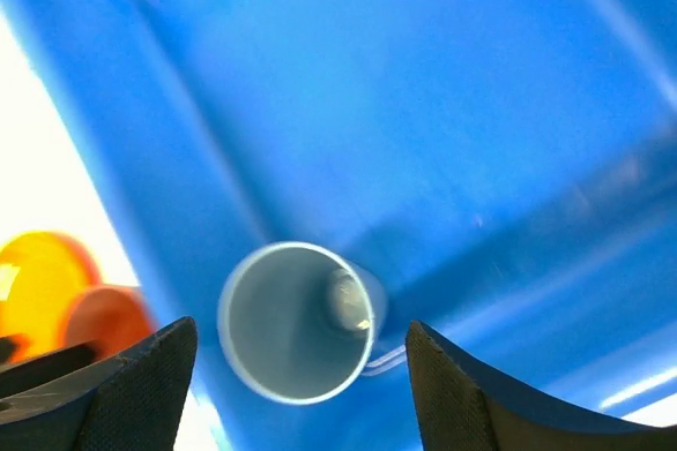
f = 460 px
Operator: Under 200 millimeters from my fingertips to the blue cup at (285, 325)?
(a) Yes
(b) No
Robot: a
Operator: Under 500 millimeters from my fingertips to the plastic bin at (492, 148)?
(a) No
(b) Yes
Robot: b
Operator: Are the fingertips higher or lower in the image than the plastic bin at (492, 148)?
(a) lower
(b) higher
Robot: a
